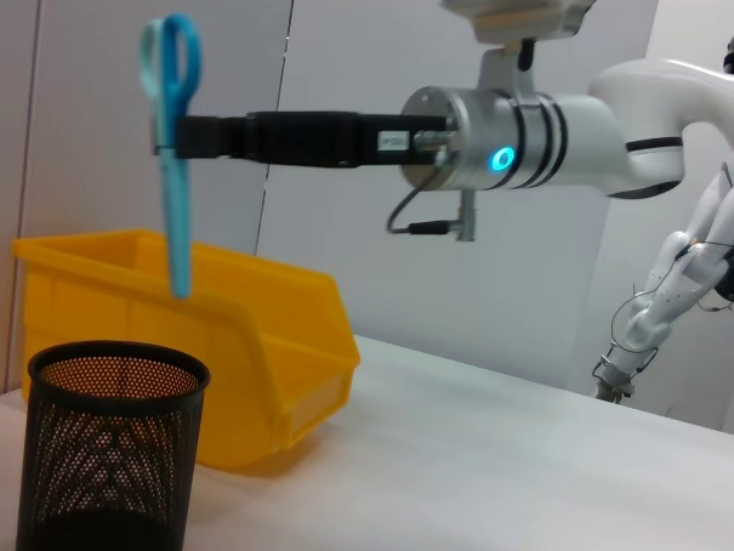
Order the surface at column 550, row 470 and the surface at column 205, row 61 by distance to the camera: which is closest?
The surface at column 550, row 470 is nearer.
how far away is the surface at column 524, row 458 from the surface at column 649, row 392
It comes to 210.9 cm.
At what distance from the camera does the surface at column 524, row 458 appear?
It's roughly 60.4 cm from the lens.
